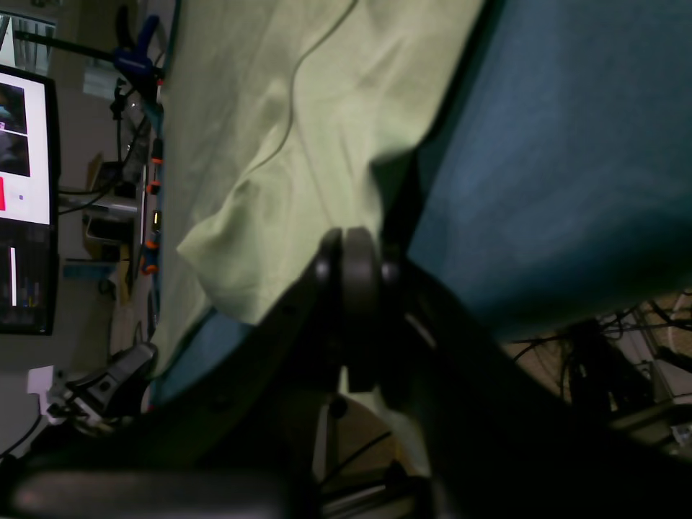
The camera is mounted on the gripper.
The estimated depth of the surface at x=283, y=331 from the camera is 7.6 cm.
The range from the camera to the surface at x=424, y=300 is 8.3 cm.
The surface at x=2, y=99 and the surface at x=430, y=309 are 98.0 cm apart.
